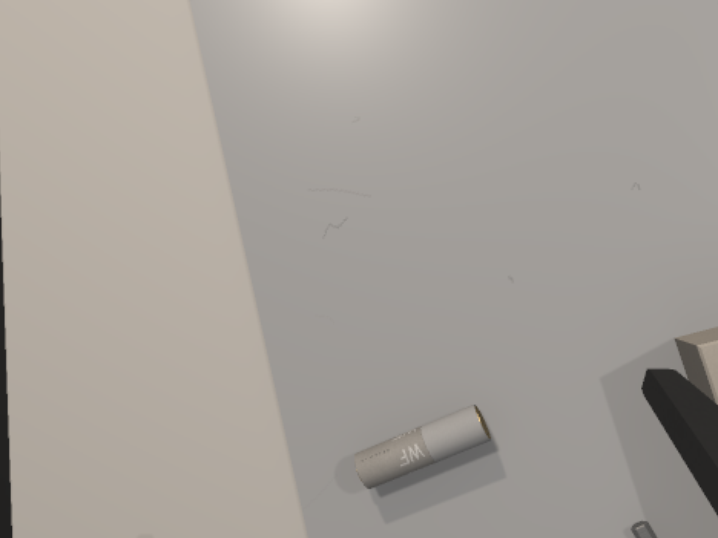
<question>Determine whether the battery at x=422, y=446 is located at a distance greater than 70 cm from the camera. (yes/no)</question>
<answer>No.</answer>
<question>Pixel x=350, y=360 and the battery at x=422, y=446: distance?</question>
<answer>4.4 cm</answer>
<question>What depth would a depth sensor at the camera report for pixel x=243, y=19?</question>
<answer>Approximately 31.3 cm.</answer>
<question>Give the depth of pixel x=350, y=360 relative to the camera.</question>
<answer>30.0 cm from the camera.</answer>
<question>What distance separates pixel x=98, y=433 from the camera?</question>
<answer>Around 32.4 cm.</answer>
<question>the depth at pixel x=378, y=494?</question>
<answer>Maybe 29.7 cm.</answer>
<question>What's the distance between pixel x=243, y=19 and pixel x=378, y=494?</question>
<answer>Close to 20.0 cm.</answer>
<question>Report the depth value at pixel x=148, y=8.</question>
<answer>Close to 32.4 cm.</answer>
